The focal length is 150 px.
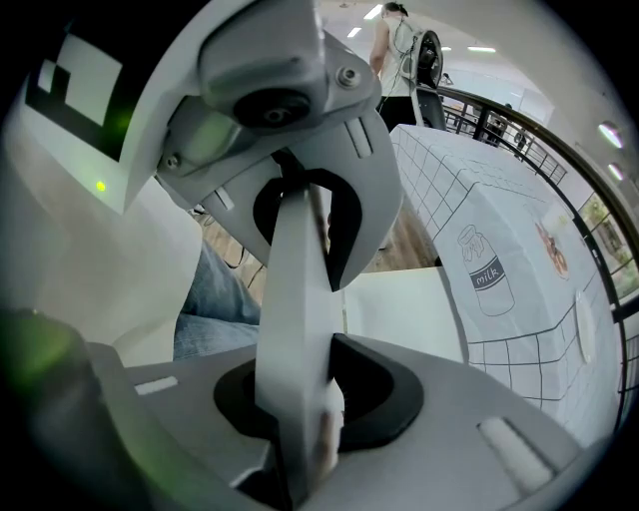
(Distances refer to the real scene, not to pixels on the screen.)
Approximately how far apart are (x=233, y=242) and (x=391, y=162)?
1431 mm

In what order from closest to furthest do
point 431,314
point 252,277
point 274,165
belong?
point 274,165, point 431,314, point 252,277

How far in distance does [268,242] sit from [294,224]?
0.04 m

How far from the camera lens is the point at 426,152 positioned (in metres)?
0.32

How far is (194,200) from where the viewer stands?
0.256 feet

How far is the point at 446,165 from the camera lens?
0.873 ft

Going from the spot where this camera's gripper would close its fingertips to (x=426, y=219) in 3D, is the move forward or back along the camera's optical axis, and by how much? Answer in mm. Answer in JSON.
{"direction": "forward", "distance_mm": 285}

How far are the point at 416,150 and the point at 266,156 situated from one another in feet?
1.73

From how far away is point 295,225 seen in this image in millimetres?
68

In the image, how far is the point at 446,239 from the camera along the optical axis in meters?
0.32

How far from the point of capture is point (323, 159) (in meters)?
0.07

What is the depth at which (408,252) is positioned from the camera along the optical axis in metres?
0.98

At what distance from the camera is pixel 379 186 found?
0.247 ft

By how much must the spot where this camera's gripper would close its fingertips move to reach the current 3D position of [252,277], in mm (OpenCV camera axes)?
(-480, 99, 932)

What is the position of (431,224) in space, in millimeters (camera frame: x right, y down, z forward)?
(325, -95, 372)

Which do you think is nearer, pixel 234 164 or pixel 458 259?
pixel 234 164

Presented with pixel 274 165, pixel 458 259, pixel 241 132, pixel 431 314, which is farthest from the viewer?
pixel 431 314

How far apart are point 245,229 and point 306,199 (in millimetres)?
52

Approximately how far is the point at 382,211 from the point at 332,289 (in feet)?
0.22

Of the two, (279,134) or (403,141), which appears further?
(403,141)

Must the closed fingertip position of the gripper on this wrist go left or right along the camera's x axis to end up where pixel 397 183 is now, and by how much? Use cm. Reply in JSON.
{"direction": "right", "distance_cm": 5.0}

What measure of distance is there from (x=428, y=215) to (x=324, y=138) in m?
0.46

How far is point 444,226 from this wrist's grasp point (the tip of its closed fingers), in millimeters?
418

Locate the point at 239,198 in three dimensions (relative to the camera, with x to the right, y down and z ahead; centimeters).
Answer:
(-5.0, -3.7, 8.4)

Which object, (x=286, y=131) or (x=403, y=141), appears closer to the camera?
(x=286, y=131)

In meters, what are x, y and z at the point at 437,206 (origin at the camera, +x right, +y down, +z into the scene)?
(0.320, -0.138, 0.335)

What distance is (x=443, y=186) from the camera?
29.6cm
